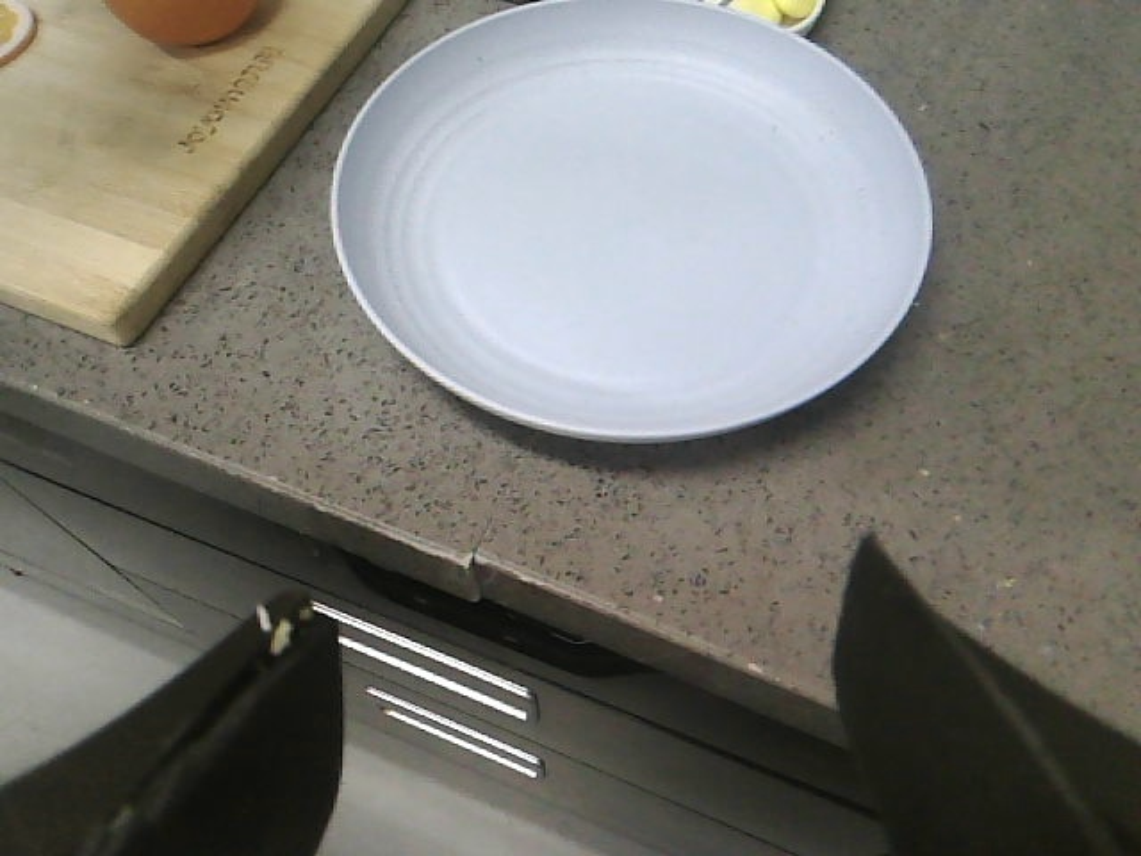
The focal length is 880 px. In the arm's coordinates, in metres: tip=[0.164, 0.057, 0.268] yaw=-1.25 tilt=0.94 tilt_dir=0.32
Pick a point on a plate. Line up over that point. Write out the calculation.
Plate: pixel (635, 222)
Where the gripper would land: (587, 833)
Offset right in the picture ≈ 0.024 m
Offset up in the picture ≈ 0.226 m
Picture right, in the arm's axes = (cos(yaw), sin(yaw)) = (cos(-1.25), sin(-1.25)) = (0.315, -0.949)
Picture up, in the arm's axes = (-sin(yaw), cos(yaw)) = (0.949, 0.315)
Move = offset right × picture right + offset up × picture up = 0.024 × (0.315, -0.949) + 0.226 × (0.949, 0.315) = (0.222, 0.048) m
Target = tip + move = (0.164, 0.057) + (0.222, 0.048) = (0.386, 0.105) m
Length of the move = √(0.222² + 0.048²) = 0.227 m
Already lined up (within 0.02 m)? 0.227 ≥ 0.02, so no
